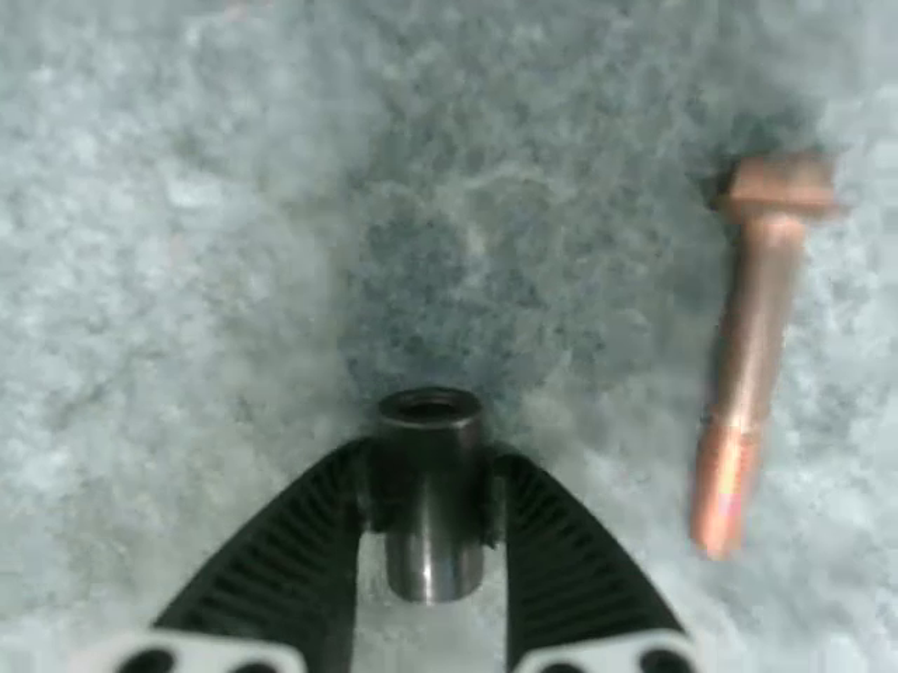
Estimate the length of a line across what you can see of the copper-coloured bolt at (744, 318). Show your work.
Real span ≈ 6.3 cm
Edges: (691, 499), (793, 153)
Apparent span = sqrt((793 - 691)^2 + (499 - 153)^2) = 361 px
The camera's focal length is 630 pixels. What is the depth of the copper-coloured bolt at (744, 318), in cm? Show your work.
Depth = focal length * real span / apparent span = 630 * 6.3 / 361 = 11.0 cm
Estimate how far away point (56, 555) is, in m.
0.118
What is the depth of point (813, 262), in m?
0.108
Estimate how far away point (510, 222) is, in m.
0.104
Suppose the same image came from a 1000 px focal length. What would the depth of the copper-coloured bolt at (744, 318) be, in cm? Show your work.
Depth = focal length * real span / apparent span = 1000 * 6.3 / 361 = 17.5 cm
